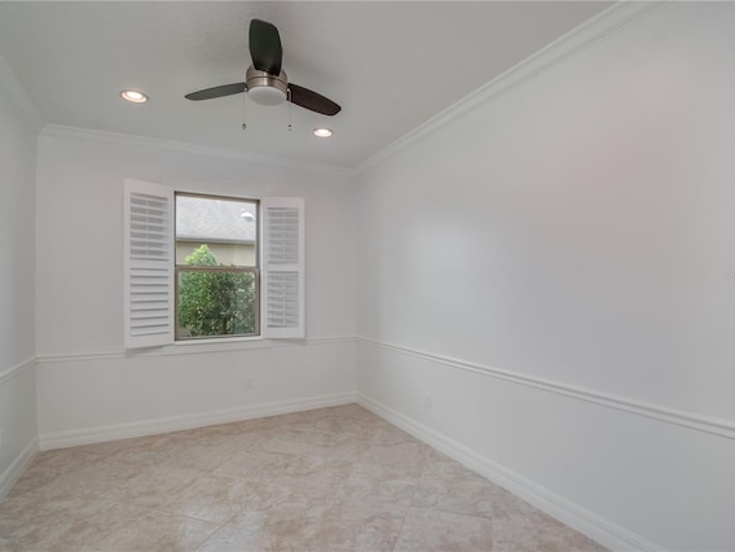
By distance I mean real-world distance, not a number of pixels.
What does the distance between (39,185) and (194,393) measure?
2.25 meters

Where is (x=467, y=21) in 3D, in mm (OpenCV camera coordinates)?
(515, -1316, 2017)

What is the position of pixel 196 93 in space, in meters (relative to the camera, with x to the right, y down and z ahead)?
(-0.96, -1.02, 2.14)

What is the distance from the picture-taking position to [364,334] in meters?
4.37

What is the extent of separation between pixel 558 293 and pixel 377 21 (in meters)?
1.79

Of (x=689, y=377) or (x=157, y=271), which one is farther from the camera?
(x=157, y=271)

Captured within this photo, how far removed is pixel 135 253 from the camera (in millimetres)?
3423

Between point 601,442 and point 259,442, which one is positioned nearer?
point 601,442

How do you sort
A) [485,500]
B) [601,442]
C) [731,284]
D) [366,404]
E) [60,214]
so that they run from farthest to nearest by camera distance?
[366,404] > [60,214] > [485,500] > [601,442] > [731,284]

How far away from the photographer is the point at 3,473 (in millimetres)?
2463

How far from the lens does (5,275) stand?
8.39 ft

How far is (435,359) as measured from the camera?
10.7ft

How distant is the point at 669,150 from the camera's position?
1.81 meters

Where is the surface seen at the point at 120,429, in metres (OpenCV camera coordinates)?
(-2.22, 1.38, 3.42)

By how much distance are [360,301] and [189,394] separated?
199cm

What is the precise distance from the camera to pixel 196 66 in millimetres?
2379

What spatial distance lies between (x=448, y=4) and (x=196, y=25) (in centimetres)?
130

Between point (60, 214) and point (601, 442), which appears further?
point (60, 214)

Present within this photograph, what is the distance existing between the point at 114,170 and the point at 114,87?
1072 millimetres

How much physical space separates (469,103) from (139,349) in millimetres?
3505

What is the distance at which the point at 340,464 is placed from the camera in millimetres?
2966

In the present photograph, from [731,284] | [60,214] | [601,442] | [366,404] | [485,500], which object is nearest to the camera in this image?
[731,284]

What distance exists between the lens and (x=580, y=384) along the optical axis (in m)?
2.18
